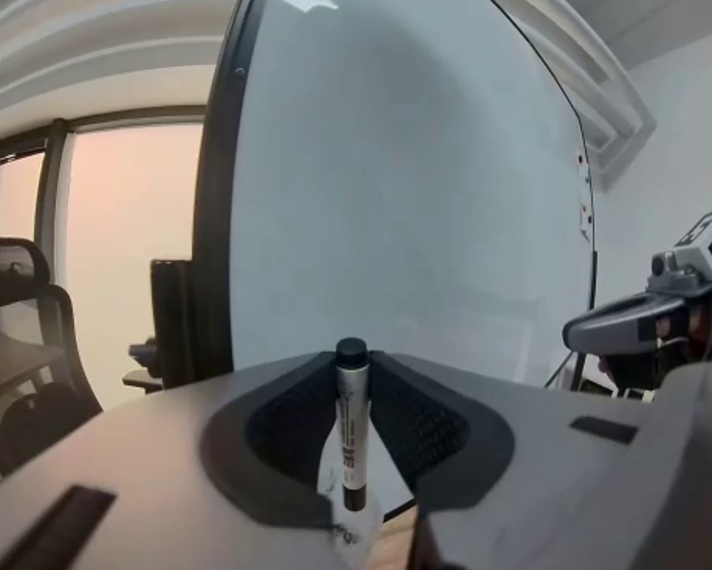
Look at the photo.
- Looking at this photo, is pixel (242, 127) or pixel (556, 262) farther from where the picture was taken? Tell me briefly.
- Pixel (556, 262) is farther.
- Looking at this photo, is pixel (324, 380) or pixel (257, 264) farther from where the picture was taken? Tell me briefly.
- Pixel (257, 264) is farther.
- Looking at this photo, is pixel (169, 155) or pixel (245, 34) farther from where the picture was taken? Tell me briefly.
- Pixel (169, 155) is farther.
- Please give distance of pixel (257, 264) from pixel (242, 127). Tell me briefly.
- Estimated: 3.2 in.
